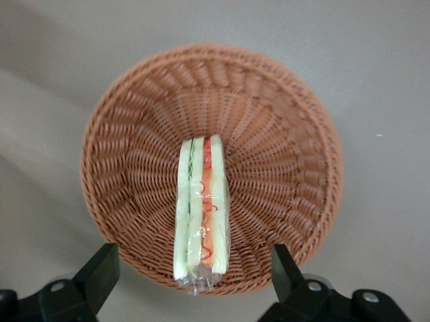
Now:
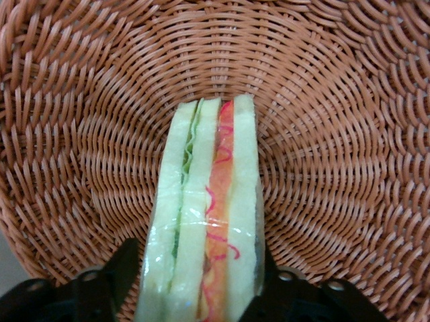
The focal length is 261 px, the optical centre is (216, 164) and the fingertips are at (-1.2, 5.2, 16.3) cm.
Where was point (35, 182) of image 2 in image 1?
[107, 190]
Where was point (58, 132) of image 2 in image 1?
[116, 161]
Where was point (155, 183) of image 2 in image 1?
[172, 184]
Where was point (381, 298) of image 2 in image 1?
[299, 234]
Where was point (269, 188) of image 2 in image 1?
[235, 181]
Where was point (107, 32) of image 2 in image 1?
[142, 108]
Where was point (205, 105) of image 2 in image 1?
[196, 141]
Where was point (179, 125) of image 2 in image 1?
[184, 152]
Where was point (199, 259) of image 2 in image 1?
[200, 212]
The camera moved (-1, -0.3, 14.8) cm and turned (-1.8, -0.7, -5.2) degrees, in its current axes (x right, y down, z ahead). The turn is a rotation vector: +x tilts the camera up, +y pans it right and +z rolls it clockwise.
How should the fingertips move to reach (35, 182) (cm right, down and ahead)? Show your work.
Same point in image 1: (107, 190)
Lens distortion: small
Without the rotation = (107, 190) rotated by (1.8, 0.7, 5.2) degrees = (109, 172)
Disparity in x = 109 - 35 = 74 px
Pixels from centre = 109 - 216 = -107 px
Depth = (focal length * move right - pixels from centre * move ahead) / disparity = (261 * (-1) - (-107) * 14.8) / 74 = (-261 - (-1583.6)) / 74 = 1322.6 / 74 = 17.9 cm
Right of the camera = (x - centre x) * depth / focal length = (35 - 216) * 17.9 / 261 = -12.4 cm
Down from the camera = (y - centre y) * depth / focal length = (182 - 164) * 17.9 / 261 = 1.2 cm
From the fingertips = (right, down, depth) - fingertips = (-12.4, 1.2, 17.9) - (-1.2, 5.2, 16.3) = (-11.2, -4.0, 1.6) cm
Would closing now pinch that exact spot? no
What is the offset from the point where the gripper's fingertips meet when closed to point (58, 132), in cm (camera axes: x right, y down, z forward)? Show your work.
Same point in image 1: (116, 161)
Lens distortion: small
Without the rotation = (116, 161) rotated by (1.8, 0.7, 5.2) degrees = (121, 144)
Disparity in x = 121 - 58 = 63 px
Pixels from centre = 121 - 216 = -95 px
Depth = (focal length * move right - pixels from centre * move ahead) / disparity = (261 * (-1) - (-95) * 14.8) / 63 = (-261 - (-1406)) / 63 = 1145 / 63 = 18.2 cm
Right of the camera = (x - centre x) * depth / focal length = (58 - 216) * 18.2 / 261 = -11.0 cm
Down from the camera = (y - centre y) * depth / focal length = (132 - 164) * 18.2 / 261 = -2.2 cm
From the fingertips = (right, down, depth) - fingertips = (-11.0, -2.2, 18.2) - (-1.2, 5.2, 16.3) = (-9.8, -7.4, 1.9) cm
Would closing now pinch that exact spot? no
